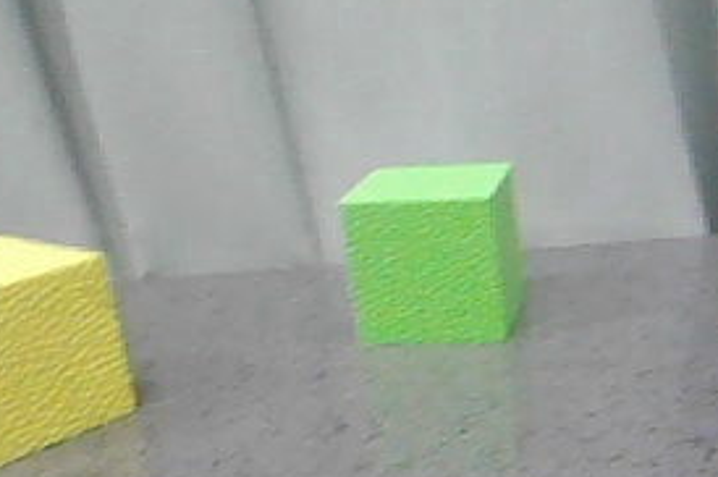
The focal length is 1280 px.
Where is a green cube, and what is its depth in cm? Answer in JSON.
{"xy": [433, 255], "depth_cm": 50.0}
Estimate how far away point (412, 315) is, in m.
0.511
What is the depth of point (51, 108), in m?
0.607
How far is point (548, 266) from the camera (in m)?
0.609
